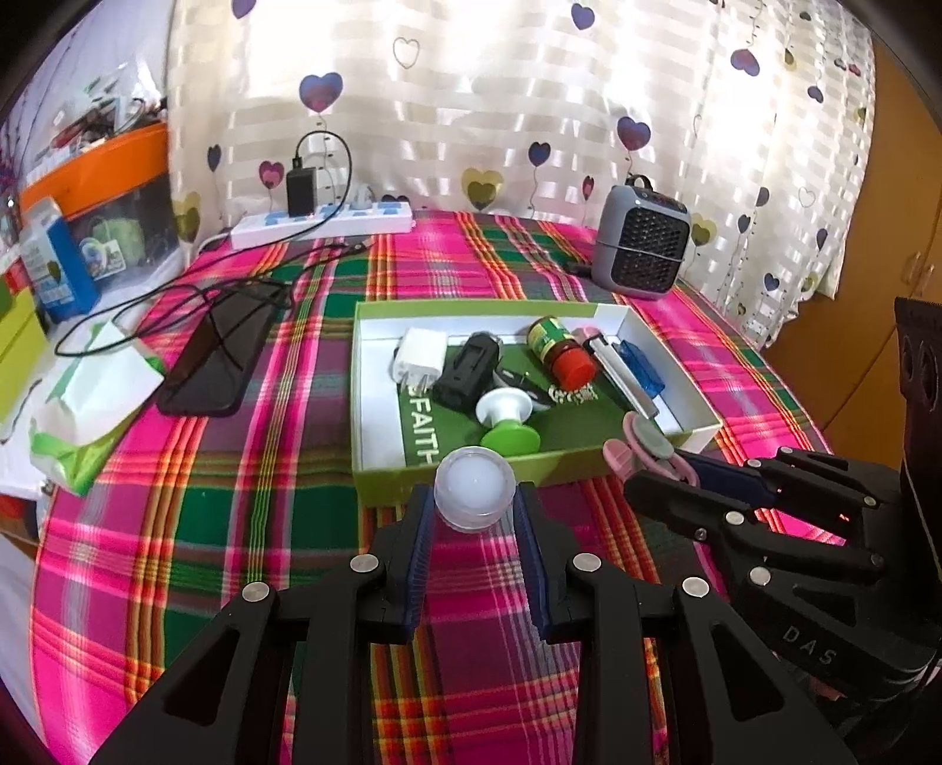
Tap the black phone at (221, 353) on its side farthest from the power strip at (371, 223). Does it scoot left or right as the camera sees it?
Right

Which direction, right or left, in the image should the black phone at (221, 353) be carried to place it onto the white lid at (474, 490)?
Right

If a wiper moved rightward across the whole photo, which would it pass later, the red-capped bottle at (560, 351) or the power strip at (371, 223)?
The red-capped bottle

After exchanging the positions of the red-capped bottle at (560, 351) and the white lid at (474, 490), would the camera see the white lid at (474, 490) as the more distant of the two?
Yes

Scanning the photo from the right edge inward, does the white plug at (420, 355) show up earlier than the grey fan heater at (642, 245)?
No

Which one could be packed into the other's tight-fitting case, the white plug at (420, 355) or the grey fan heater at (642, 245)?
The white plug

